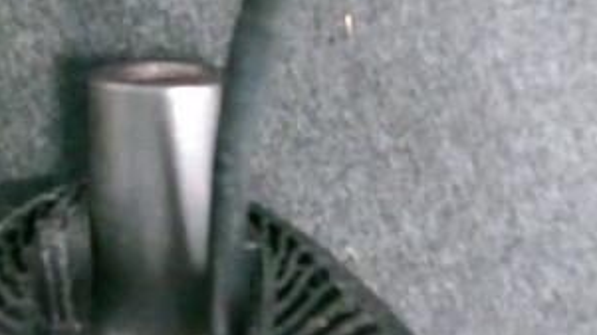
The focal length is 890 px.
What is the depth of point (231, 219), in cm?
12.6
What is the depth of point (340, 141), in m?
0.153
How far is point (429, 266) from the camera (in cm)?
15.5
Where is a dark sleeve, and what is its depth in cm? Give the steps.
Position in the image: (153, 139)
Endpoints: (89, 210), (210, 213)
Apparent span = √((210 − 89)² + (213 − 210)²) = 121 px
Actual span ≈ 1.7 cm
Depth = focal length × actual span ÷ apparent span = 890 × 1.7 ÷ 121 = 12.5 cm
